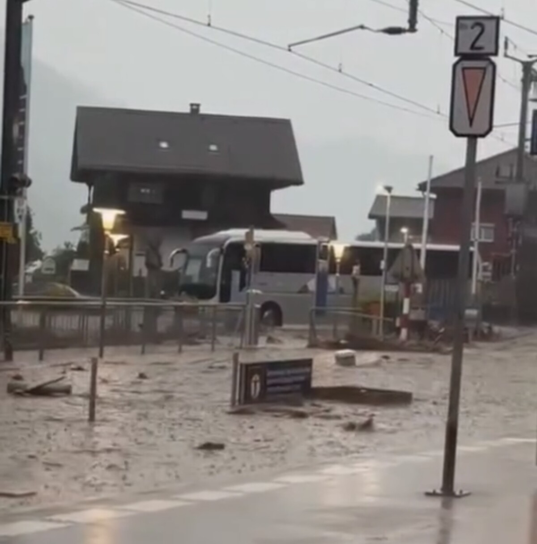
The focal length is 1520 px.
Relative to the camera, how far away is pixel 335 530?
9898 mm

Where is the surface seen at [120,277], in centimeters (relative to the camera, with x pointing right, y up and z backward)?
(-561, -22, -5750)

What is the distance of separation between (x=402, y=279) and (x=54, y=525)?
29.1m

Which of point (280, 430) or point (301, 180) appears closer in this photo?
point (280, 430)

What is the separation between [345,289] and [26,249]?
460 inches

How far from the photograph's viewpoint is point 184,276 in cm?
5506

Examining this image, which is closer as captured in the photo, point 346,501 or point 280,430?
point 346,501

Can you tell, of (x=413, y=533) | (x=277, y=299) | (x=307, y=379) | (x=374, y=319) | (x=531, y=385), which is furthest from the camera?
(x=277, y=299)

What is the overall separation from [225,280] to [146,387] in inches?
1173

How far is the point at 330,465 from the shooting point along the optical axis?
13930 mm

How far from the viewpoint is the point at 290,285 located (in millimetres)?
54375

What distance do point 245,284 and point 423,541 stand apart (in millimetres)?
43093

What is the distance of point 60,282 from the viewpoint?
212 feet

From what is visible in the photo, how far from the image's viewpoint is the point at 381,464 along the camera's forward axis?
13875 millimetres

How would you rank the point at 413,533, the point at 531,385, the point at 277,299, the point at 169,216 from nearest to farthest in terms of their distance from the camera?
the point at 413,533 → the point at 531,385 → the point at 277,299 → the point at 169,216

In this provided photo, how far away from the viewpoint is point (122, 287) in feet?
186

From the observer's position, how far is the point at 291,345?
127 feet

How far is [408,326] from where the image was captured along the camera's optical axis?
1660 inches

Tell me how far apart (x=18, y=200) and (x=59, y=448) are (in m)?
13.1

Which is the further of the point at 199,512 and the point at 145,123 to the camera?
the point at 145,123

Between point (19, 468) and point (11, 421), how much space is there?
13.6 ft

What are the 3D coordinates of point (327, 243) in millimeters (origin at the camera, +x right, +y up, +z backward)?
(2112, 1004, -53969)

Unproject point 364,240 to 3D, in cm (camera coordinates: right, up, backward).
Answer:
(457, 149, -7219)
